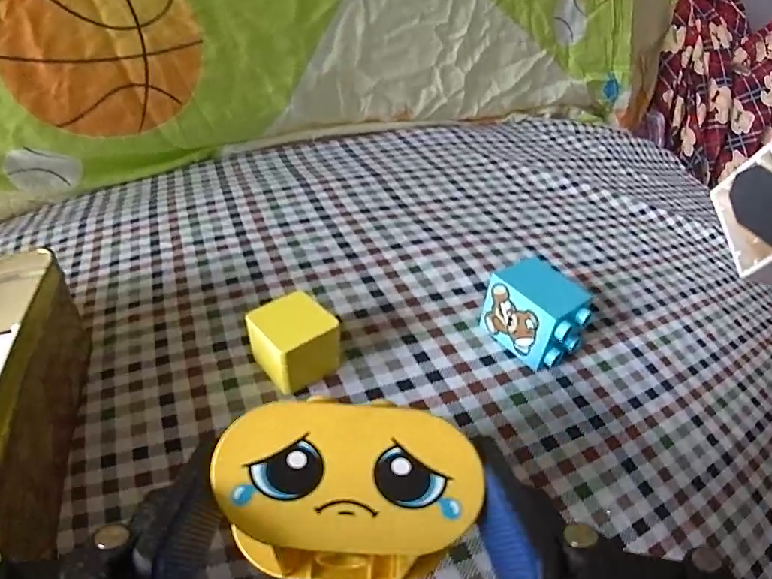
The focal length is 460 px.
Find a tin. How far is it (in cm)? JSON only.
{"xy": [37, 372], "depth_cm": 14.4}
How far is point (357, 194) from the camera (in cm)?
31.7
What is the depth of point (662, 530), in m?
0.130
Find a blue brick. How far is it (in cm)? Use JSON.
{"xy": [536, 312], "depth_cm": 18.1}
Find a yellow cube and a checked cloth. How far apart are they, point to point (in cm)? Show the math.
Yellow cube: pixel (294, 347), depth ≈ 17.2 cm
Checked cloth: pixel (622, 417), depth ≈ 17.3 cm
Offset in the image plane ≈ 14.5 cm
Depth offset = 17.3 - 17.2 = 0.1 cm
Distance = sqrt(offset in the image plane^2 + depth offset^2) = sqrt(14.5^2 + 0.1^2) = 14.5 cm
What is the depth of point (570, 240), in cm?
28.0
